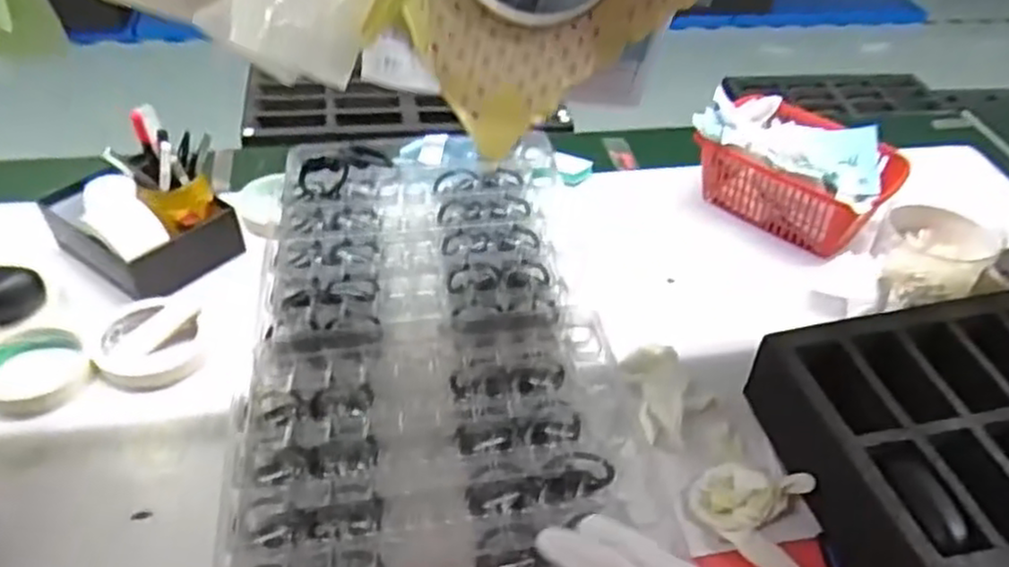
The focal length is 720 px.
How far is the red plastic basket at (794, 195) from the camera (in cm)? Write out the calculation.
Endpoints: (697, 131), (874, 215)
Actual span ≈ 22.5 cm
Span in pixels = √((874 - 697)² + (215 - 131)²) = 196 px
Depth = focal length · actual span / span in pixels = 720 · 22.5 / 196 = 82.7 cm
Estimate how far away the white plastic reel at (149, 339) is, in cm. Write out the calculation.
Endpoints: (92, 352), (206, 352)
Actual span ≈ 10.2 cm
Span in pixels = 206 - 92 = 114 px
Depth = focal length · actual span / span in pixels = 720 · 10.2 / 114 = 64.4 cm
